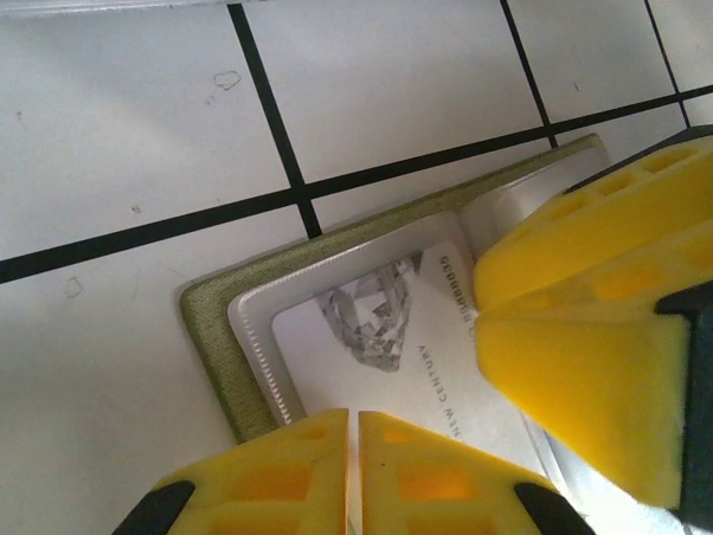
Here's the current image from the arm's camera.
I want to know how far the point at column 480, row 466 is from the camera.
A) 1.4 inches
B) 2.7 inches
B) 2.7 inches

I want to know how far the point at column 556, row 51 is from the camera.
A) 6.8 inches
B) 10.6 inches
A) 6.8 inches

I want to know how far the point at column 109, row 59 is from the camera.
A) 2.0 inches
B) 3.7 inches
B) 3.7 inches

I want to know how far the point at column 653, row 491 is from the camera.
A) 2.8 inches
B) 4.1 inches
A) 2.8 inches

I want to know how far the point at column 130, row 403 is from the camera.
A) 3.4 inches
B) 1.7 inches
A) 3.4 inches

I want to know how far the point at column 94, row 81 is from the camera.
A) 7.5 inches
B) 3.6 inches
B) 3.6 inches

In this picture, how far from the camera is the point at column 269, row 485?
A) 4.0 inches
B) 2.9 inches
B) 2.9 inches

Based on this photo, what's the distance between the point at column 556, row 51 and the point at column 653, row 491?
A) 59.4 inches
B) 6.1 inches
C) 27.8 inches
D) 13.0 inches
B) 6.1 inches

